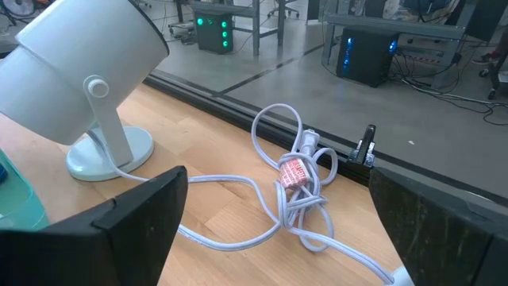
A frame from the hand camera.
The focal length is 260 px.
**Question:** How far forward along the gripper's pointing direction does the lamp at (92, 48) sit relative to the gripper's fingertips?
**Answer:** Along the tool axis, the lamp at (92, 48) sits beyond the tool tip by 15.9 centimetres.

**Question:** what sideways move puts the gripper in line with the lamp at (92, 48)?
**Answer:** The sideways correction needed to align the end effector with the lamp at (92, 48) is 16.2 centimetres to the left.

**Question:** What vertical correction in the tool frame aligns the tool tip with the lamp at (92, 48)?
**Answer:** To bring the jaws onto the lamp at (92, 48) vertically in the wrist view, the gripper should travel 5.6 centimetres up.

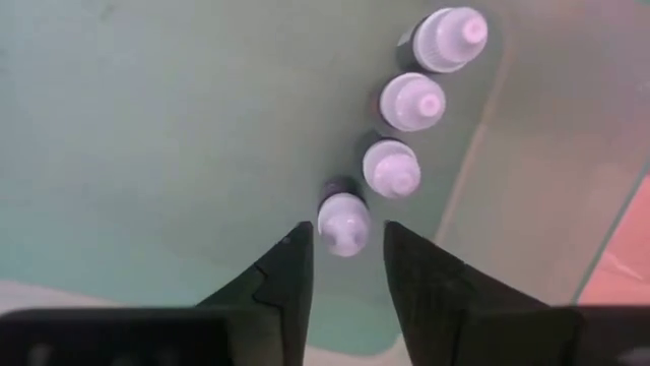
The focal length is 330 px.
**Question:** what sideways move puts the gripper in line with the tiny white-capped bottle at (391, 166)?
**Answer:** The sideways correction needed to align the end effector with the tiny white-capped bottle at (391, 166) is 0.8 centimetres to the right.

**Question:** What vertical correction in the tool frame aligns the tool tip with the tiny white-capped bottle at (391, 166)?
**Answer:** To bring the jaws onto the tiny white-capped bottle at (391, 166) vertically in the wrist view, the gripper should travel 2.7 centimetres up.

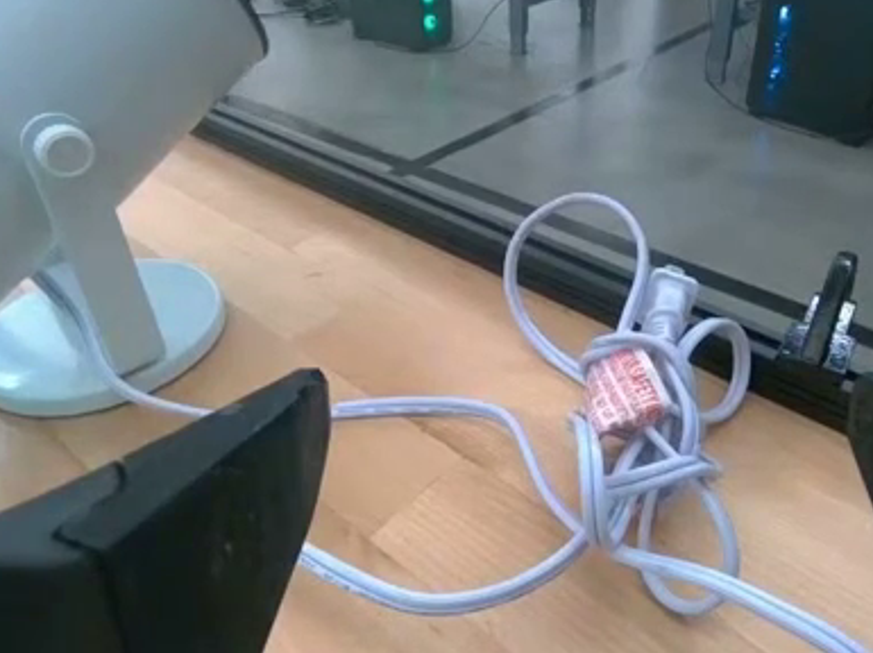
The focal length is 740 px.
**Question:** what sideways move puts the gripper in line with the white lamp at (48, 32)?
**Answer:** The sideways correction needed to align the end effector with the white lamp at (48, 32) is 16.5 centimetres to the left.

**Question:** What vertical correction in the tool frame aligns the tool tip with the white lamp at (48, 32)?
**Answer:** To bring the jaws onto the white lamp at (48, 32) vertically in the wrist view, the gripper should travel 5.6 centimetres up.

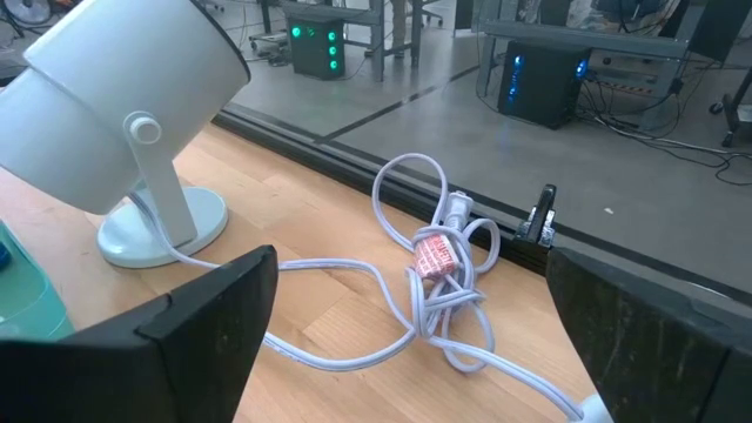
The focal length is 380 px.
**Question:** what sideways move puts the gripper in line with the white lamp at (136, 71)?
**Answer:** The sideways correction needed to align the end effector with the white lamp at (136, 71) is 16.2 centimetres to the left.

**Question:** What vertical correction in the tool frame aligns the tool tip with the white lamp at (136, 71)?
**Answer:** To bring the jaws onto the white lamp at (136, 71) vertically in the wrist view, the gripper should travel 5.6 centimetres up.

